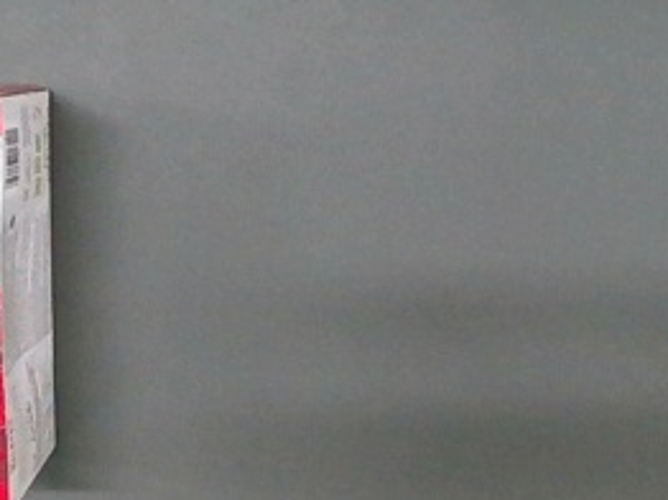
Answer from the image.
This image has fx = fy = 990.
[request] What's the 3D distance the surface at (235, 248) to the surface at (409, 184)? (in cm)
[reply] Roughly 10.2 cm in a straight line.
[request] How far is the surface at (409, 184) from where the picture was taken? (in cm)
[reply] Depth: 54.6 cm.
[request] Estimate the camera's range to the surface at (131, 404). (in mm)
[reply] I'd estimate 561 mm.
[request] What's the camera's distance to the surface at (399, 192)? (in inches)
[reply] Depth: 21.5 in.
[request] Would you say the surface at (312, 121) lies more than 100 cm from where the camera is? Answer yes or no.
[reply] No.
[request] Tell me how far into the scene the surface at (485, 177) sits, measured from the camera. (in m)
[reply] I'd estimate 0.547 m.
